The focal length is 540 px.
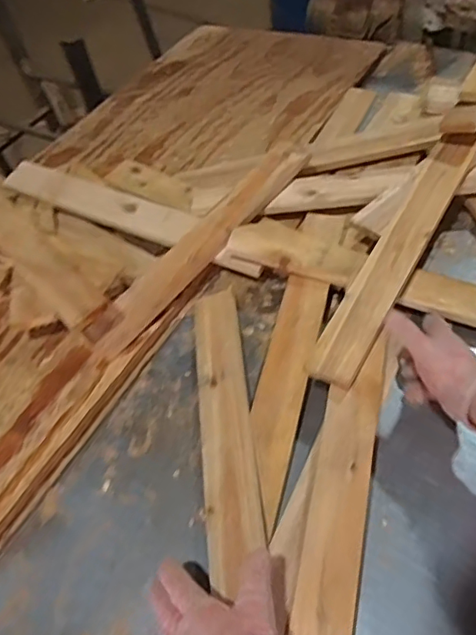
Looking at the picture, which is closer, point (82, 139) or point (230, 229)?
point (230, 229)

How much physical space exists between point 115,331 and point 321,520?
37.1 cm

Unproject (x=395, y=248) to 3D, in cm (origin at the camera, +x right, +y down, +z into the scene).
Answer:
(20.8, -9.1, 70.5)

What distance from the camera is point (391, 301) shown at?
65.2cm

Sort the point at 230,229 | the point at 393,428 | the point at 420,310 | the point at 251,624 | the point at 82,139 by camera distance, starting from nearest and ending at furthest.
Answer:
the point at 251,624 → the point at 393,428 → the point at 420,310 → the point at 230,229 → the point at 82,139

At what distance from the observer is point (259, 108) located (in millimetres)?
1090

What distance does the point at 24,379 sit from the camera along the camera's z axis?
2.395 ft

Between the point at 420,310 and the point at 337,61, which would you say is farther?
the point at 337,61

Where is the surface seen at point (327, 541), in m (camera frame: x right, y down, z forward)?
(0.090, 0.226, 0.527)

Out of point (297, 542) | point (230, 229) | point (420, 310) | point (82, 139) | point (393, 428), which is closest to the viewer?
point (297, 542)

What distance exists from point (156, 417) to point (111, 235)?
1.085 feet

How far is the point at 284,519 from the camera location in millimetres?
567

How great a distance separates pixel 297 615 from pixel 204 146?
0.82m

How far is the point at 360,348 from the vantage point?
631 mm

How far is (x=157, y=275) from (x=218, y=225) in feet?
0.38

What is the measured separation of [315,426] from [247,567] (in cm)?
22.6

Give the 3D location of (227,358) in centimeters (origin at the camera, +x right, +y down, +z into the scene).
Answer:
(-1.3, 5.3, 69.7)

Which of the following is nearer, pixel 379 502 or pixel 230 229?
pixel 379 502

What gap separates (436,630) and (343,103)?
0.88 meters

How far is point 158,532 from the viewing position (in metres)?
0.59

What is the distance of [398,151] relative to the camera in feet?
2.95

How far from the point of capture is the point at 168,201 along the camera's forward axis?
2.913 ft

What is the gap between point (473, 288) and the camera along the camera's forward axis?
0.69 m
